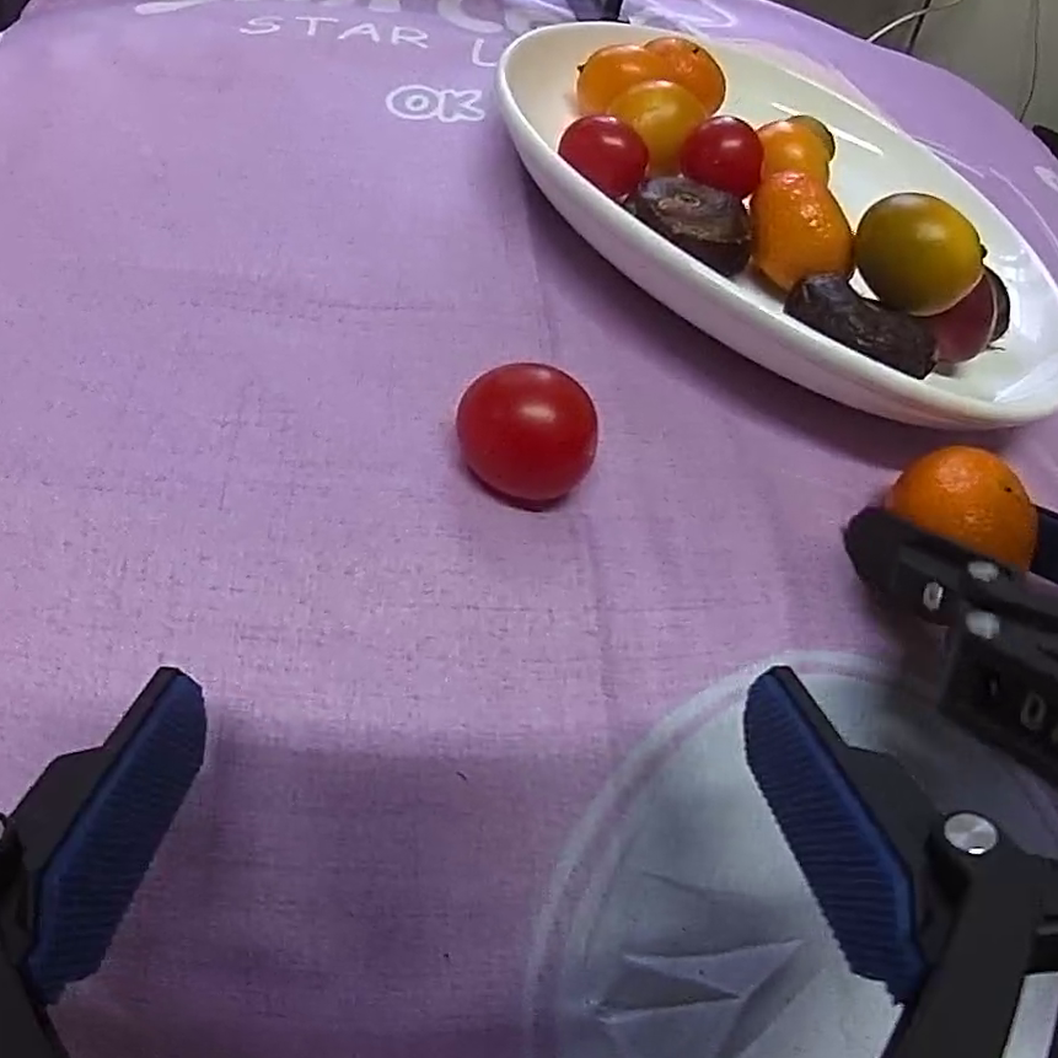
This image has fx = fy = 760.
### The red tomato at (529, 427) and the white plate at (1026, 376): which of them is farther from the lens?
the white plate

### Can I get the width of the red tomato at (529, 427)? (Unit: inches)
1.2 inches

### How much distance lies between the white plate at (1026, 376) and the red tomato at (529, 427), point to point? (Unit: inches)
8.3 inches

